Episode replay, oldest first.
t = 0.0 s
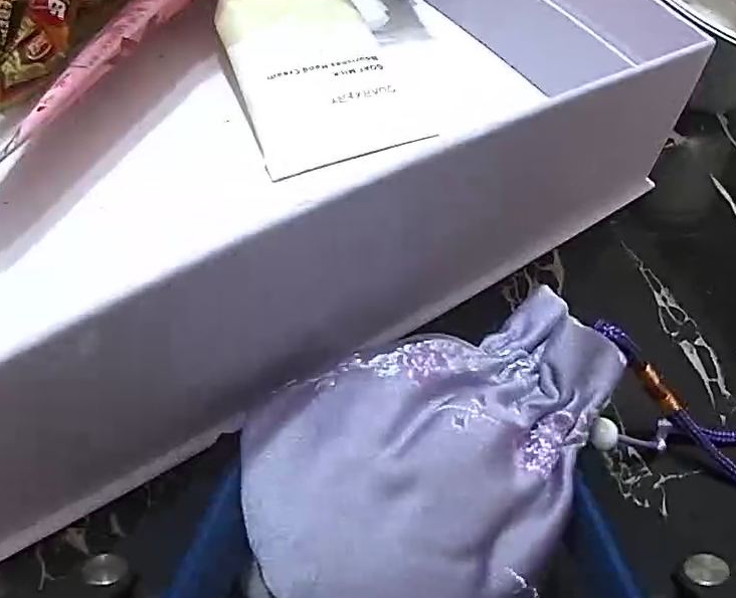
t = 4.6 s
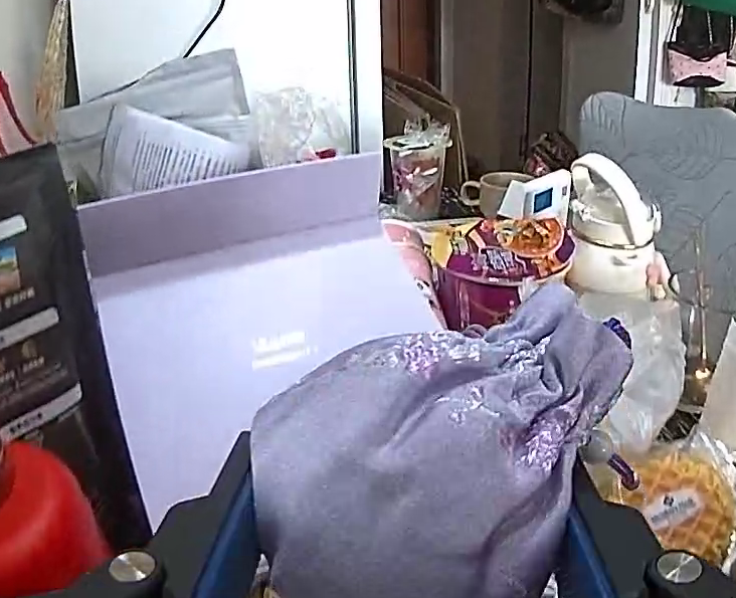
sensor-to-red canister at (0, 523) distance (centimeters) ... 22
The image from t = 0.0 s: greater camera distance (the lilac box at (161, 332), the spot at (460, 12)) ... spot at (460, 12)
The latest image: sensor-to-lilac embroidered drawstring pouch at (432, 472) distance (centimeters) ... 9
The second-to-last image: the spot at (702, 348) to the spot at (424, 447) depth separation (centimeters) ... 6
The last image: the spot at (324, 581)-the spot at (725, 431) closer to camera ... spot at (324, 581)
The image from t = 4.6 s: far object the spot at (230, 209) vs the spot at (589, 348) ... spot at (230, 209)
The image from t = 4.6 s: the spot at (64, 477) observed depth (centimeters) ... 25
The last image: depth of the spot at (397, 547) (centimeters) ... 9
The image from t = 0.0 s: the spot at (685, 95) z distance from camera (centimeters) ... 15
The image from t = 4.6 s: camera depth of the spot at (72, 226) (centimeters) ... 32
